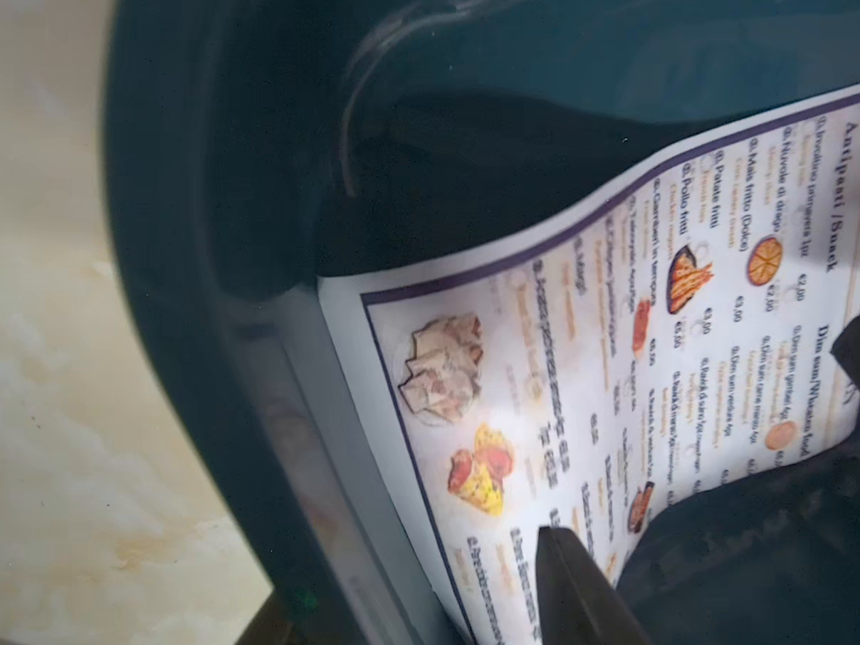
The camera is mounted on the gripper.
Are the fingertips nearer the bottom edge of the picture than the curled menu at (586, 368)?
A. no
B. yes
B
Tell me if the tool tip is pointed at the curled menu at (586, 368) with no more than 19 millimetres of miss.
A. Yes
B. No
B
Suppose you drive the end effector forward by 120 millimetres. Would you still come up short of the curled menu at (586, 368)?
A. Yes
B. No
B
